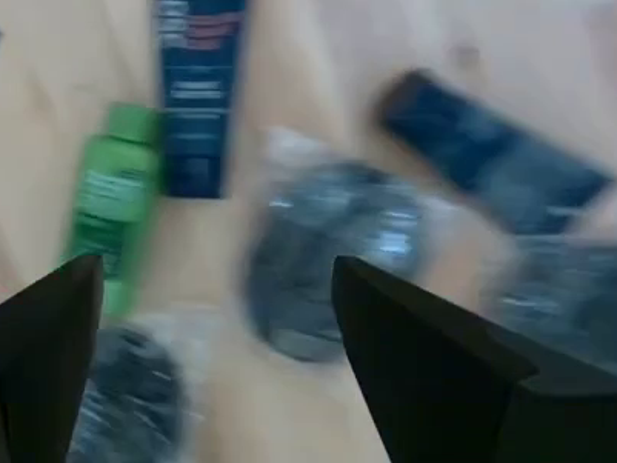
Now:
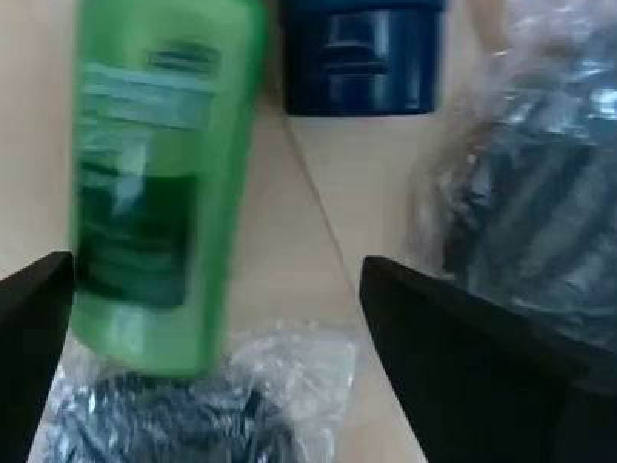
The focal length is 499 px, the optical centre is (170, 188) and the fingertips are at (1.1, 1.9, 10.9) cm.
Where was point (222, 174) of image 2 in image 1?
[142, 221]
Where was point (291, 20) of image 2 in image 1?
[170, 158]
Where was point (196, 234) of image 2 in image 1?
[128, 246]
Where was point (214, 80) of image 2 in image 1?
[140, 182]
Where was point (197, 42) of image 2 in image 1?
[134, 167]
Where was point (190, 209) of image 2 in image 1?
[125, 235]
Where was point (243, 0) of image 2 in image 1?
[153, 152]
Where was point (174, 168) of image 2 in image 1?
[123, 217]
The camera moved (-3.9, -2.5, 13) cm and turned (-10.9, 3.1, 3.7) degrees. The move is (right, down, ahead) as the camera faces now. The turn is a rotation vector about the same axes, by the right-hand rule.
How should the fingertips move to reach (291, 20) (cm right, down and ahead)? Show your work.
In image 1: (170, 158)
Lens distortion: small
Without the rotation = (170, 158) rotated by (10.9, -3.1, -3.7) degrees = (137, 61)
Disparity in x = 137 - 291 = -154 px
Pixels from centre = 137 - 170 = -33 px
Depth = (focal length · move right - pixels from centre · move ahead) / disparity = (499 · (-3.9) - (-33) · 13) / (-154) = (-1946.1 - (-429)) / (-154) = -1517.1 / (-154) = 9.9 cm
Right of the camera = (x - centre x) · depth / focal length = (291 - 170) · 9.9 / 499 = 2.4 cm
Down from the camera = (y - centre y) · depth / focal length = (20 - 188) · 9.9 / 499 = -3.3 cm
From the fingertips = (right, down, depth) - fingertips = (2.4, -3.3, 9.9) - (1.1, 1.9, 10.9) = (1.3, -5.2, -1.0) cm
If I closed now, would that point be between the fingertips? no
